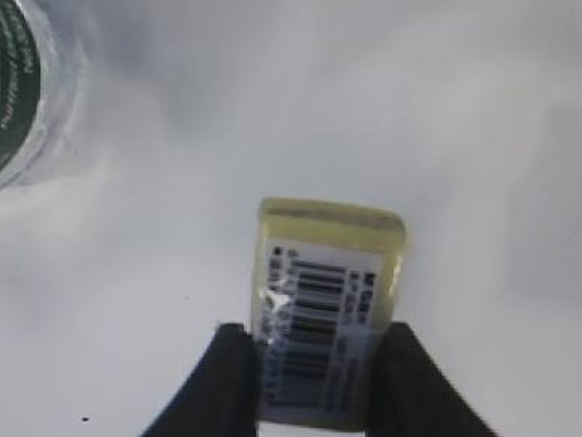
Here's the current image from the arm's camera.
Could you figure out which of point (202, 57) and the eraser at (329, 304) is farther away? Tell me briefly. Point (202, 57) is farther.
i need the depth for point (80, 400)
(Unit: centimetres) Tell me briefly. Estimated at 22.5 cm.
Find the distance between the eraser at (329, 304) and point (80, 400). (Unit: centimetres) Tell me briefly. About 14.4 cm apart.
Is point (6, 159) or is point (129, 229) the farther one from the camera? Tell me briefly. That's point (129, 229).
